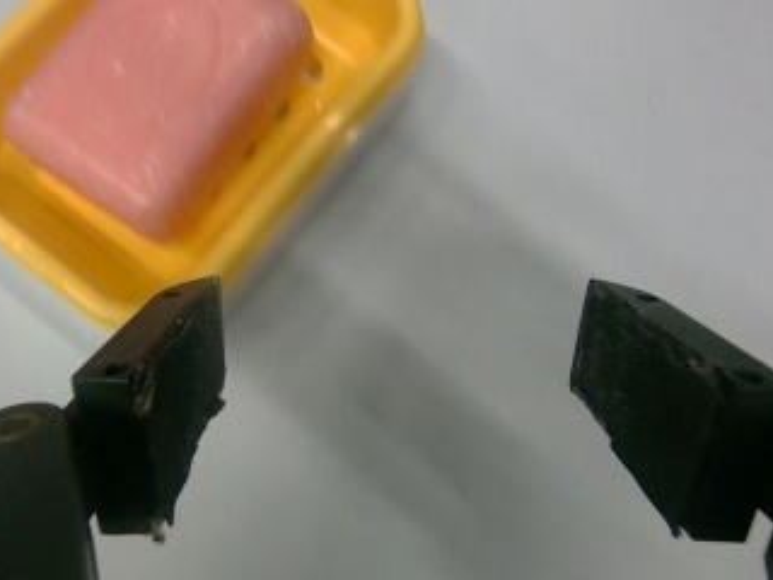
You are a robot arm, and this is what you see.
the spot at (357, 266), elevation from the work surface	0.0 cm
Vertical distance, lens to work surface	16.9 cm
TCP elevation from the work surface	5.8 cm
